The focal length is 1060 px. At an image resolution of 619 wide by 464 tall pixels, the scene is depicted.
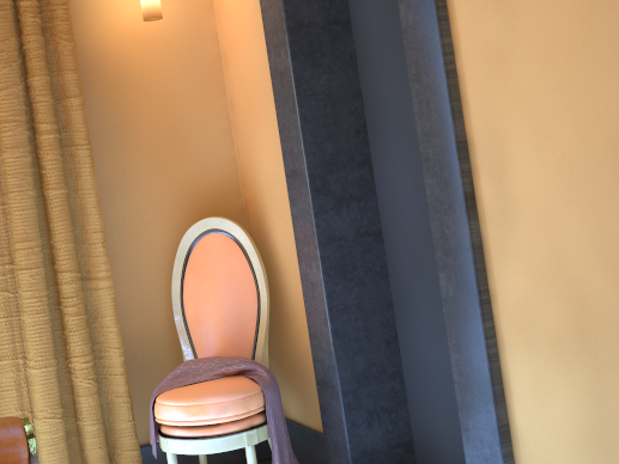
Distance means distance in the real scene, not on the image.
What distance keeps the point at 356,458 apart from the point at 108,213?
1.49 metres

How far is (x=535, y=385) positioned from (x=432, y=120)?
0.84 meters

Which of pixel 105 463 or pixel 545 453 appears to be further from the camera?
pixel 105 463

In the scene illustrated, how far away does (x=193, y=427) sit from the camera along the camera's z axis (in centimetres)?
415

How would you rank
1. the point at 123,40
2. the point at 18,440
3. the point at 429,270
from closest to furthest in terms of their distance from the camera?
1. the point at 18,440
2. the point at 429,270
3. the point at 123,40

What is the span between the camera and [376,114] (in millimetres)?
4169

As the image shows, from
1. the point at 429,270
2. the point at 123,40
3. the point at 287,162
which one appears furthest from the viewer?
the point at 123,40

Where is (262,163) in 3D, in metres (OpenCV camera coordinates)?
(-0.20, -0.30, 4.63)

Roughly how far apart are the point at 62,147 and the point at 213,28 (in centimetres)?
94

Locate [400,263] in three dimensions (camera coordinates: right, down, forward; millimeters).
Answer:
(352, 122, 4198)

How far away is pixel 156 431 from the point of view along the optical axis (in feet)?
14.6

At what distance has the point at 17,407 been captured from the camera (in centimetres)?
433

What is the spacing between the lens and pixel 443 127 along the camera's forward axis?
127 inches

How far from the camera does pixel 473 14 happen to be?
3.05m

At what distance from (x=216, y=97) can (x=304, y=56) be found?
0.82m

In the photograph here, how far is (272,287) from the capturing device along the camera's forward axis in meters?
4.76

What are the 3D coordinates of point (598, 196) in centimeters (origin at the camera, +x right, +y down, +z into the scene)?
(72, -9, 272)

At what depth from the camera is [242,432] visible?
4.14 meters

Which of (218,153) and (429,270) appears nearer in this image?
(429,270)

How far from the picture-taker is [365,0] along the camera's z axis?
4.09m

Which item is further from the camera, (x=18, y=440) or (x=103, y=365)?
(x=103, y=365)

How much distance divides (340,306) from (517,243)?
1275 millimetres

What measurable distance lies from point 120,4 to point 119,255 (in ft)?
3.68
